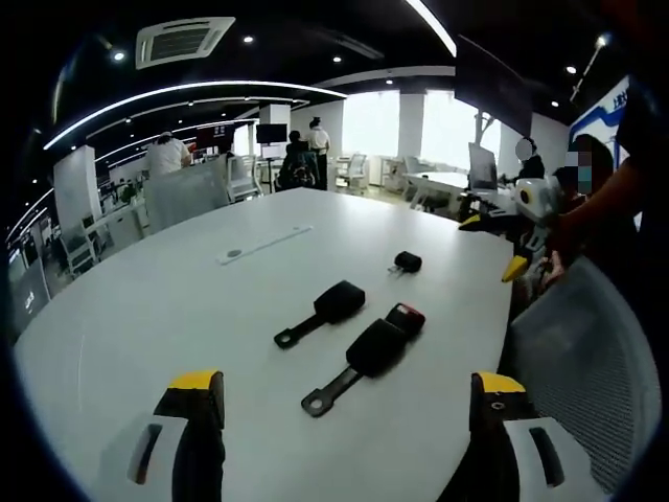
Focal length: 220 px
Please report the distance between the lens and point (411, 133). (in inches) Somewhere near 153.5 in.
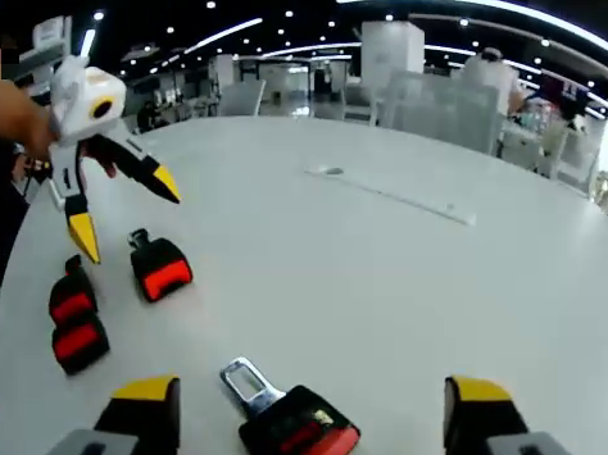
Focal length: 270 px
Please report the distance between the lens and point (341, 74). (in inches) Somewhere near 206.6 in.
